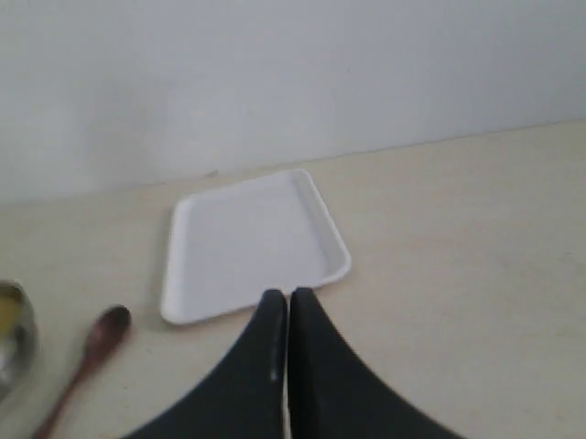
Pointing the fingers straight at the round metal bowl at 19,328 calls for a shift of 23 cm to the left and 17 cm down.
Relative to where the gripper currently aims, the spoon at 108,331 lies 17 cm to the left and 20 cm down.
The approach depth from the fingertips to the spoon at 108,331 is about 27 cm.
In the gripper's forward direction, the gap from the tips to the round metal bowl at 19,328 measures 23 cm.
